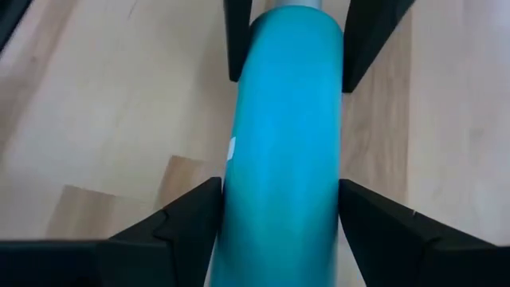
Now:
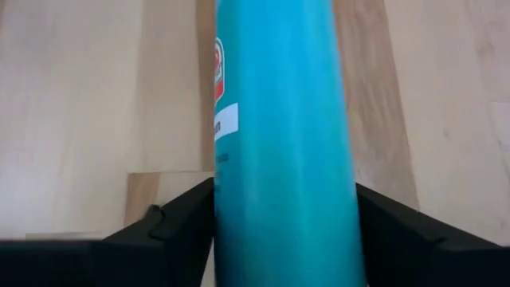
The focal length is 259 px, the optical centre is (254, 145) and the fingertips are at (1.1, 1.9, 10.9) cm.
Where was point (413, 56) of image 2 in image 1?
[425, 123]
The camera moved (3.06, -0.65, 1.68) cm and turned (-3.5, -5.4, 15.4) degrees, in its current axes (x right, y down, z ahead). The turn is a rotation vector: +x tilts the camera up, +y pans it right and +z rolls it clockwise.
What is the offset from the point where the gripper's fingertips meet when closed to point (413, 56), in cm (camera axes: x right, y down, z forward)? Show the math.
In image 1: (425, 123)
Lens distortion: small
Without the rotation = (425, 123) rotated by (3.5, 5.4, -15.4) degrees = (449, 53)
Shift in x = 449 − 413 = 36 px
Pixels from centre = 449 − 254 = 195 px
Depth = (focal length × move right − pixels from centre × move ahead) / shift = (259 × 3.06 − 195 × 1.68) / 36 = (792.54 − 327.6) / 36 = 464.94 / 36 = 12.9 cm
Right of the camera = (x − centre x) × depth / focal length = (413 − 254) × 12.9 / 259 = 7.9 cm
Down from the camera = (y − centre y) × depth / focal length = (56 − 145) × 12.9 / 259 = -4.4 cm
Offset = (right, down, depth) − fingertips = (7.9, -4.4, 12.9) − (1.1, 1.9, 10.9) = (6.8, -6.3, 2.0) cm
If I closed now, would that point be between the fingertips? no
